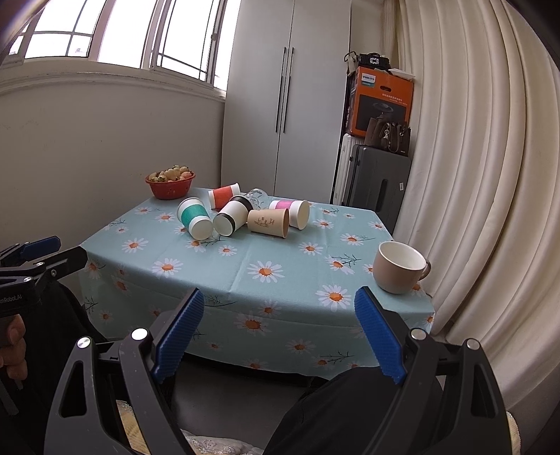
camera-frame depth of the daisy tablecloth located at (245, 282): 361mm
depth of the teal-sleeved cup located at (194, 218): 447mm
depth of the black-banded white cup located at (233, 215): 483mm
